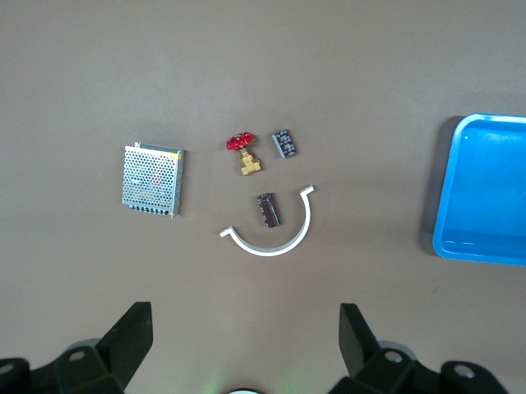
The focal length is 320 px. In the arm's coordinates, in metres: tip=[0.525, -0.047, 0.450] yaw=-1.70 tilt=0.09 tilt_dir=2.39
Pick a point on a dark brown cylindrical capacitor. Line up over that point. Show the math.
Dark brown cylindrical capacitor: pixel (265, 200)
Going straight down, the gripper lands at: (272, 195)
Gap right in the image ~ -0.012 m
Gap up in the image ~ -0.008 m
Image right, in the arm's axes = (cos(yaw), sin(yaw)) = (cos(-1.70), sin(-1.70)) = (-0.129, -0.992)
Image up, in the arm's axes = (-sin(yaw), cos(yaw)) = (0.992, -0.129)
Move = gap right * image right + gap up * image up = -0.012 * (-0.129, -0.992) + (-0.008) * (0.992, -0.129) = (-0.006, 0.013) m
Goal = tip + move = (0.525, -0.047) + (-0.006, 0.013) = (0.519, -0.034) m
Distance to move = sqrt((-0.006)**2 + 0.013**2) = 0.014 m
Lined up before moving (within 0.02 m)? 0.014 < 0.02, so yes
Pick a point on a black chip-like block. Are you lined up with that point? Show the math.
Black chip-like block: pixel (282, 139)
Going straight down, the gripper lands at: (272, 195)
Gap right in the image ~ 0.021 m
Gap up in the image ~ 0.105 m
Image right, in the arm's axes = (cos(yaw), sin(yaw)) = (cos(-1.70), sin(-1.70)) = (-0.129, -0.992)
Image up, in the arm's axes = (-sin(yaw), cos(yaw)) = (0.992, -0.129)
Move = gap right * image right + gap up * image up = 0.021 * (-0.129, -0.992) + 0.105 * (0.992, -0.129) = (0.101, -0.034) m
Goal = tip + move = (0.525, -0.047) + (0.101, -0.034) = (0.626, -0.081) m
Distance to move = sqrt(0.101**2 + (-0.034)**2) = 0.107 m
Lined up (within 0.02 m)? 0.107 >= 0.02, so no
